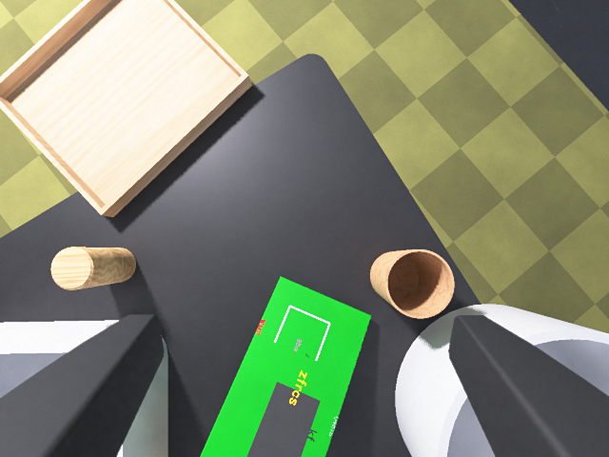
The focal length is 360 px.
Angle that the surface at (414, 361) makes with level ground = 90 deg
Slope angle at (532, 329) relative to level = 89 deg
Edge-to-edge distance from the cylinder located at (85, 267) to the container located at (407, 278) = 17.2 cm
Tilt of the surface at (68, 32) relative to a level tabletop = 89 deg
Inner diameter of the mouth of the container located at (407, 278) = 3.6 cm
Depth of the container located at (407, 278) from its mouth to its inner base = 5.8 cm
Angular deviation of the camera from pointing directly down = 3 deg
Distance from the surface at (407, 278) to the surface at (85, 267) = 21.1 cm
